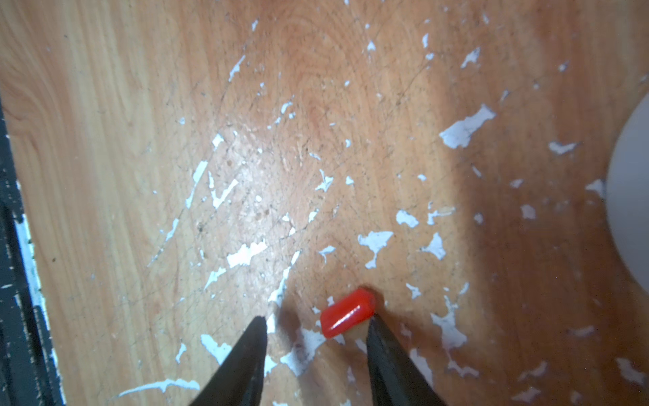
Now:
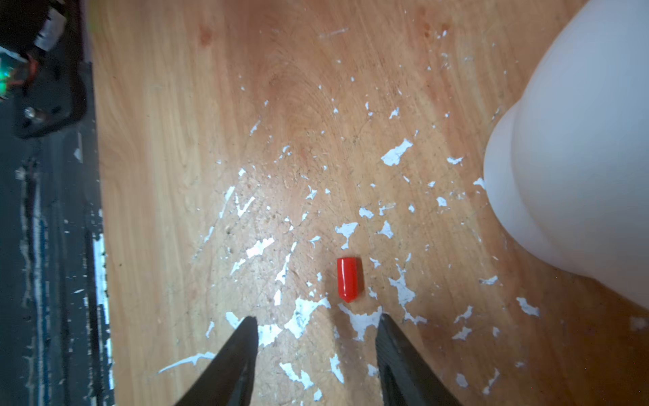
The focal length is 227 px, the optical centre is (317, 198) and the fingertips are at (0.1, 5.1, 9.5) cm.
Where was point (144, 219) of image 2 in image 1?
[79, 199]
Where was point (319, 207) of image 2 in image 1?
[336, 204]
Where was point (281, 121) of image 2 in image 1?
[279, 59]
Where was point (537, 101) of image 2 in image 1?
out of view
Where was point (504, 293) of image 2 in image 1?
[600, 350]
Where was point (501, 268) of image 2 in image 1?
[603, 317]
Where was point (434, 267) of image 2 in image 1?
[501, 305]
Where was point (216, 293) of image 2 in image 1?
[187, 309]
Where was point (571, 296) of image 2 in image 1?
out of view
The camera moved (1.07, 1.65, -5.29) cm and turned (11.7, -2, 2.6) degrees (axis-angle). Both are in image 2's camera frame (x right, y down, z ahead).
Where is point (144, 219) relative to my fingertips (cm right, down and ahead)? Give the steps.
Same point in image 1: (79, 199)
Lens distortion: small
With the camera's turn undone = (79, 199) rotated by (-11.7, 2, -2.6) degrees = (90, 256)
Shift in x = 90 - 144 = -54 px
Pixels from centre = 90 - 317 = -227 px
Depth = (focal length · move right - pixels from centre · move ahead) / shift = (227 · 1.07 - (-227) · (-5.29)) / (-54) = (242.89 - 1200.83) / (-54) = -957.94 / (-54) = 17.7 cm
Right of the camera = (x - centre x) · depth / focal length = (144 - 317) · 17.7 / 227 = -13.5 cm
Down from the camera = (y - centre y) · depth / focal length = (219 - 198) · 17.7 / 227 = 1.6 cm
Offset = (right, down, depth) - fingertips = (-13.5, 1.6, 17.7) - (0.1, 5.1, 9.5) = (-13.6, -3.5, 8.2) cm
If I closed now, would that point be between the fingertips? no
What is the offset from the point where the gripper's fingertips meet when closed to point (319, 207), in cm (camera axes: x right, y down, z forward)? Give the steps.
Same point in image 1: (336, 204)
Lens distortion: small
With the camera's turn undone = (336, 204) rotated by (-11.7, 2, -2.6) degrees = (346, 250)
Shift in y = 250 - 207 = 43 px
Pixels from centre = 250 - 198 = 52 px
Depth = (focal length · move down - pixels from centre · move ahead) / shift = (227 · 1.65 - 52 · (-5.29)) / 43 = (374.55 - (-275.08)) / 43 = 649.63 / 43 = 15.1 cm
Right of the camera = (x - centre x) · depth / focal length = (319 - 317) · 15.1 / 227 = 0.1 cm
Down from the camera = (y - centre y) · depth / focal length = (207 - 198) · 15.1 / 227 = 0.6 cm
Offset = (right, down, depth) - fingertips = (0.1, 0.6, 15.1) - (0.1, 5.1, 9.5) = (0.0, -4.5, 5.6) cm
If I closed now, would that point be between the fingertips? no
